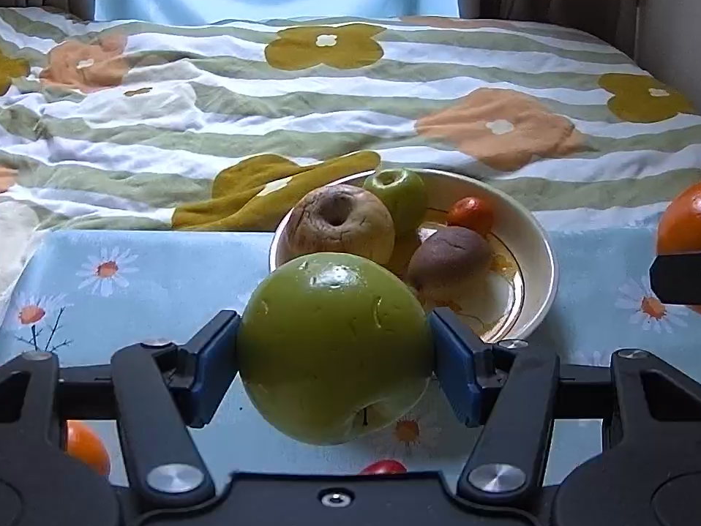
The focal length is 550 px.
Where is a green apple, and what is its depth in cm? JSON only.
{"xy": [338, 346], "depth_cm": 12.0}
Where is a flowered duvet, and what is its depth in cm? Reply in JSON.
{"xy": [272, 101], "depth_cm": 102.2}
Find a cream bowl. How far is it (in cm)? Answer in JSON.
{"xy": [535, 262], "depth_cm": 37.6}
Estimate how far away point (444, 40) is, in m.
1.206
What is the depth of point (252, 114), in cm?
99.9
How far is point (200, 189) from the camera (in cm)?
82.3
